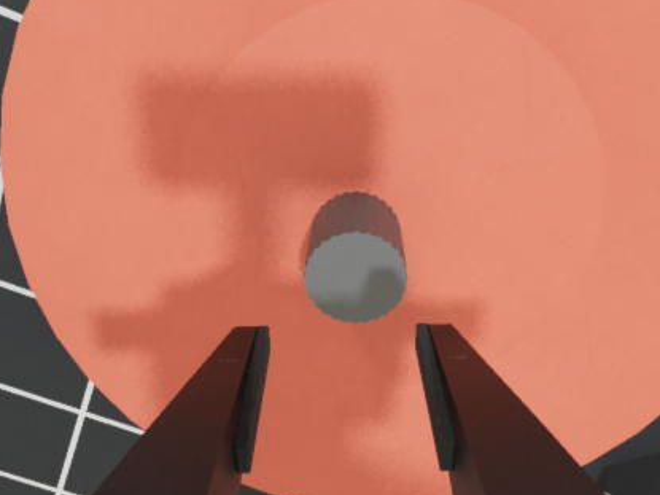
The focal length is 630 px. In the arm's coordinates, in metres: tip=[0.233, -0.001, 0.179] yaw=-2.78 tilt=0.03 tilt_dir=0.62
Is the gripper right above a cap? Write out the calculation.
Cap: pixel (355, 258)
Going straight down, the gripper lands at: (347, 179)
Gap right in the image: about 0.002 m
Gap up in the image: about -0.012 m
Image right, in the arm's axes = (cos(yaw), sin(yaw)) = (cos(-2.78), sin(-2.78)) = (-0.935, -0.354)
Image up, in the arm's axes = (-sin(yaw), cos(yaw)) = (0.354, -0.935)
Move = gap right * image right + gap up * image up = 0.002 * (-0.935, -0.354) + (-0.012) * (0.354, -0.935) = (-0.006, 0.011) m
New position = tip + move = (0.233, -0.001) + (-0.006, 0.011) = (0.227, 0.010) m
Distance to move = sqrt((-0.006)^2 + 0.011^2) = 0.013 m
Lined up (within 0.02 m)? 0.013 < 0.02, so yes
